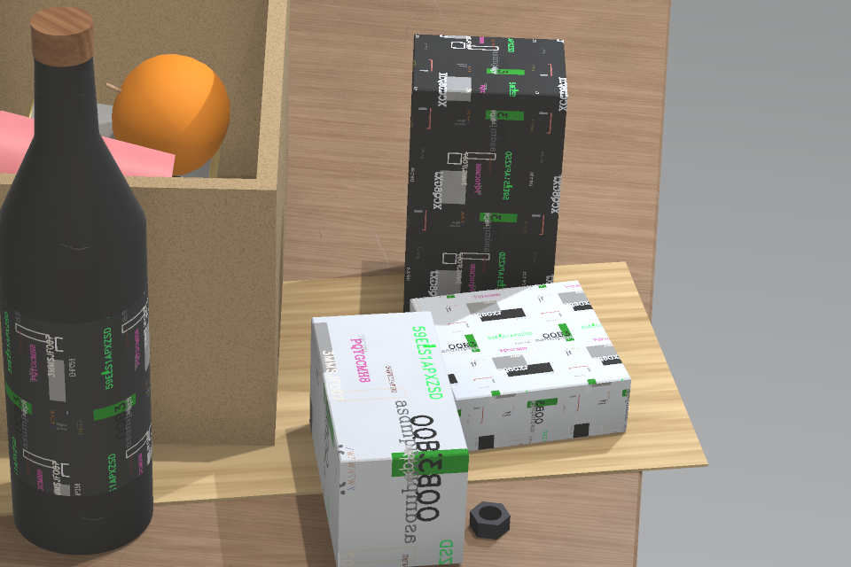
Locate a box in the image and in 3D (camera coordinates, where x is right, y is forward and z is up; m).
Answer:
(483, 163), at (0.034, 1.528, 0.070)

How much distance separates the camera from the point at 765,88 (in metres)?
3.459

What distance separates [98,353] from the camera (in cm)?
132.9

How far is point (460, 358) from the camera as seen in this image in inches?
58.89

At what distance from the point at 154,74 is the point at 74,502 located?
0.289 m

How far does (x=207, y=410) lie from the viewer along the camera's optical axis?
1.469 m

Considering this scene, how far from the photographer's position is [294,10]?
6.330ft

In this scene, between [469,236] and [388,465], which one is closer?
[388,465]

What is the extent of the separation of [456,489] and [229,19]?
1.377 ft

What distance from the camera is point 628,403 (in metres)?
1.496

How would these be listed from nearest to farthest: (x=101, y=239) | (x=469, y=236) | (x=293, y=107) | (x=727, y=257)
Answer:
(x=101, y=239), (x=469, y=236), (x=293, y=107), (x=727, y=257)

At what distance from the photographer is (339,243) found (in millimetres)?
1667

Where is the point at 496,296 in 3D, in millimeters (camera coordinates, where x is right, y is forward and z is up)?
(42, 1550, -8)

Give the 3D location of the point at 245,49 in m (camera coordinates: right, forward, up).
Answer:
(-0.114, 1.670, 0.149)

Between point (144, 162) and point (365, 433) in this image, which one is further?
point (144, 162)

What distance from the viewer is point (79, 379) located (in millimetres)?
1334

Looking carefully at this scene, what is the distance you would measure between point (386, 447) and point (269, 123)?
0.671 ft

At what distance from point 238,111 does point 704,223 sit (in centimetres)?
154.7
